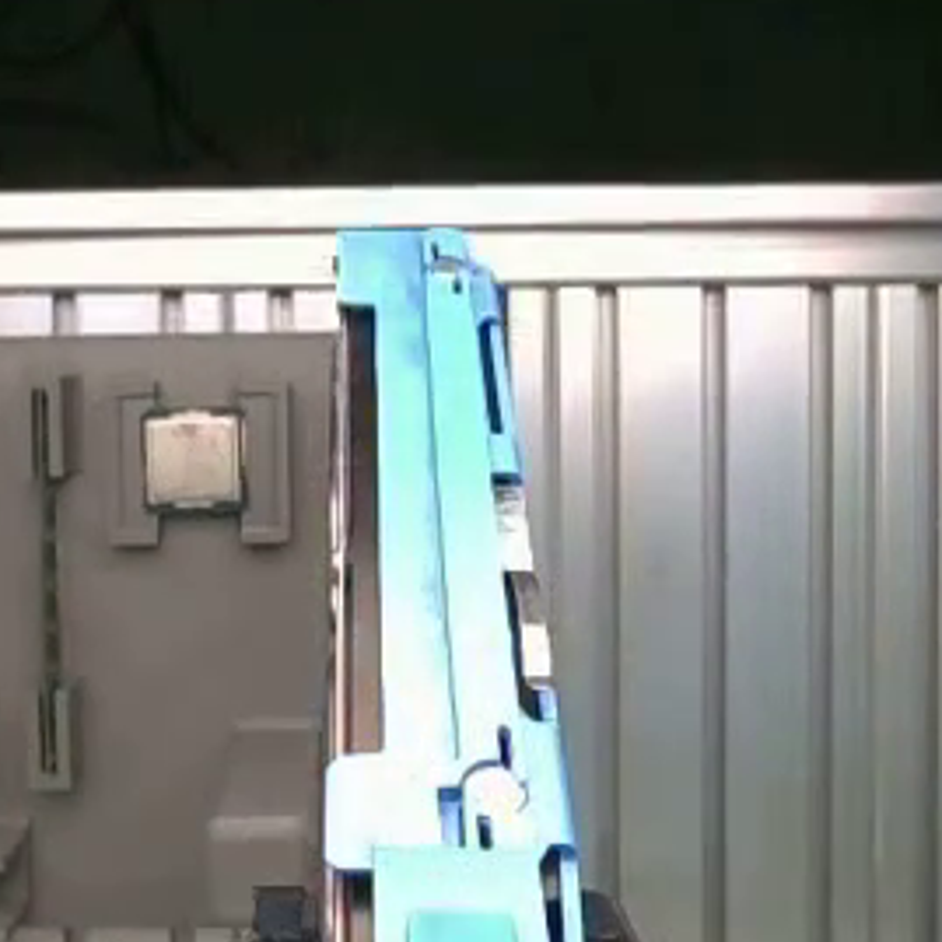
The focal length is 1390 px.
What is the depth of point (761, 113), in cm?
135.9
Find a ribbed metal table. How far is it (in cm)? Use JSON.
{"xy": [929, 604], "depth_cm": 51.7}
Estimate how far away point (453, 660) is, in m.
0.152
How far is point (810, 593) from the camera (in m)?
0.517
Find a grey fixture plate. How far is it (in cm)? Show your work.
Position in the image: (120, 639)
Opposite edges: (125, 336), (137, 925)
Apparent span = sqrt((137 - 125)**2 + (925 - 336)**2) = 589 px
Real span ~ 21.8 cm
Distance from the camera = focal length * real span / apparent span = 1390 * 21.8 / 589 = 51.4 cm
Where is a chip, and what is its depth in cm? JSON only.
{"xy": [194, 456], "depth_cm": 49.4}
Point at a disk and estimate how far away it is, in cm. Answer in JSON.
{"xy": [439, 604], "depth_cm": 16.1}
